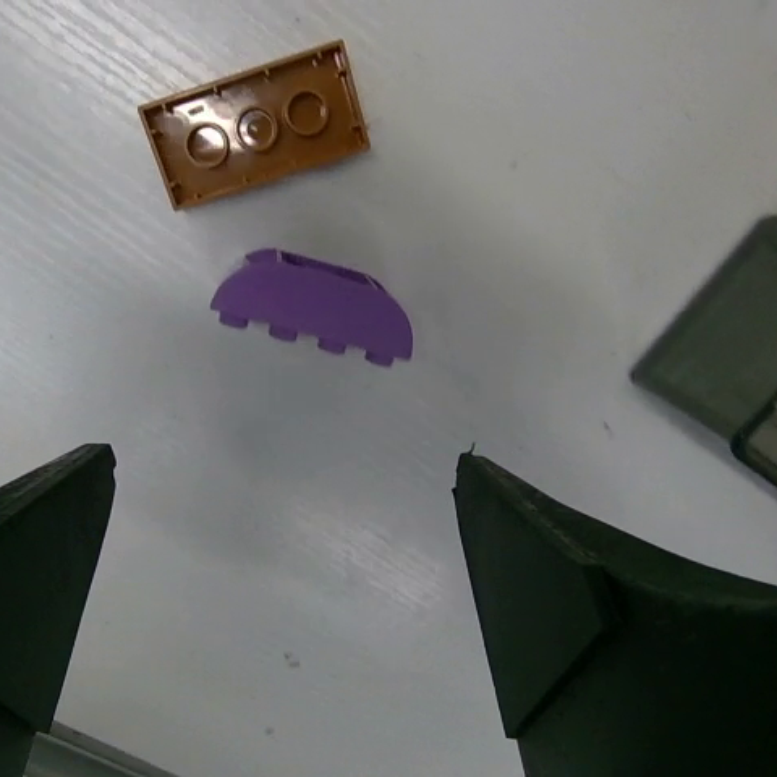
> Where would you grab the orange-brown plastic brick at x=267, y=122, its right or left side, to pull it in toward the middle of the image?
right
> If a hook dragged the orange-brown plastic brick at x=267, y=122 horizontally until it reached the nearer side edge of the picture, would it move right or left?
left
